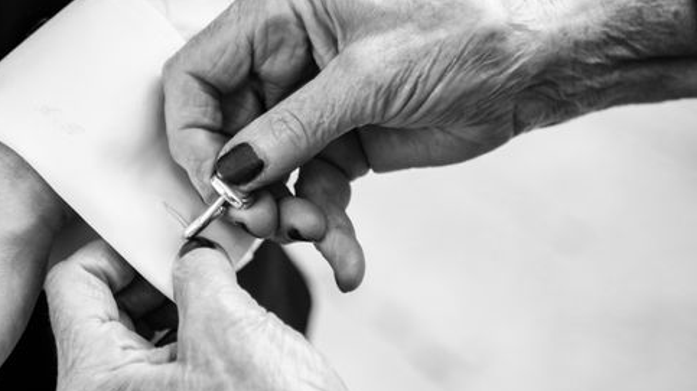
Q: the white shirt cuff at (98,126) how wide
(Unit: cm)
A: 7.2
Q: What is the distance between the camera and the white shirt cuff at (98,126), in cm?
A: 47.6
